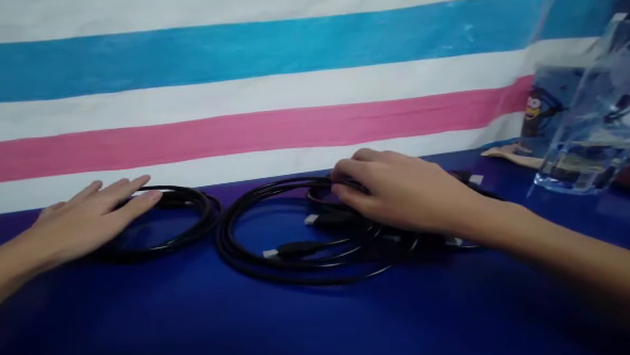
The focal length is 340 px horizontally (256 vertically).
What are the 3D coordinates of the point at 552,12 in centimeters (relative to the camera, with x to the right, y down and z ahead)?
(29.1, -27.1, 46.4)

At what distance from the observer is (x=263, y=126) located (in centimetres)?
44.6

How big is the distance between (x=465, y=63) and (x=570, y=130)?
156 mm

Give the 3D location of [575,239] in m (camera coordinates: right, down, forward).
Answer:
(0.140, 0.045, 0.199)

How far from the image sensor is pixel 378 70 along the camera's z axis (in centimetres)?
42.4

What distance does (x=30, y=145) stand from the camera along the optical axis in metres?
0.390

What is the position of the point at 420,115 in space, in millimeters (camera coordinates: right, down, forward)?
(141, -111, 480)

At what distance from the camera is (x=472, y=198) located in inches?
8.64

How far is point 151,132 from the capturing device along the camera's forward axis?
41.9 cm

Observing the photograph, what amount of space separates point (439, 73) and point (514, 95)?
0.502 feet

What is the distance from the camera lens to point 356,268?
26.8 centimetres

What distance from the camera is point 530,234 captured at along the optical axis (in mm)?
198

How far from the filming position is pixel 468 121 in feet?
1.652

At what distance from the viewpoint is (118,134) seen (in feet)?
1.350
